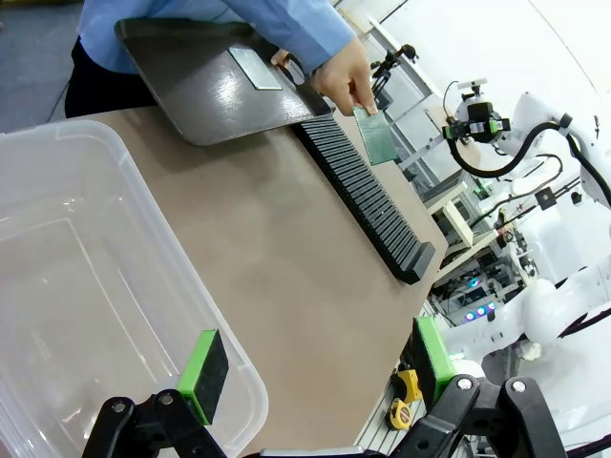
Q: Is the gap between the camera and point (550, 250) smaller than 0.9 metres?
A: no
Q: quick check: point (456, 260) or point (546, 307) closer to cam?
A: point (546, 307)
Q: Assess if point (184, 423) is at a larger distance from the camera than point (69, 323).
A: no
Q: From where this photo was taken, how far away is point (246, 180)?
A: 0.561 metres
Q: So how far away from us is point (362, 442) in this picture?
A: 0.613 metres
